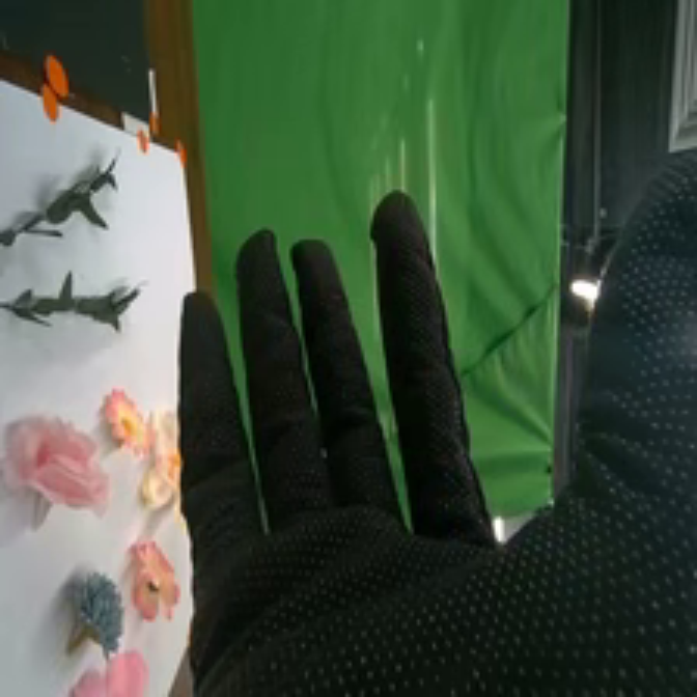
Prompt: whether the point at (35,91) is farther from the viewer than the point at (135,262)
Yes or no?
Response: no

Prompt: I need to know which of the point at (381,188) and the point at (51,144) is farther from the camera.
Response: the point at (381,188)

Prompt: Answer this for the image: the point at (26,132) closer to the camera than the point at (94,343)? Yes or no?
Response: yes

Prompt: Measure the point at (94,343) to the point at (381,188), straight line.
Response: 43.4 centimetres

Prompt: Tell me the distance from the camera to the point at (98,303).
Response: 27.2 centimetres

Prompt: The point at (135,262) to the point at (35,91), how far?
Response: 11.1 centimetres

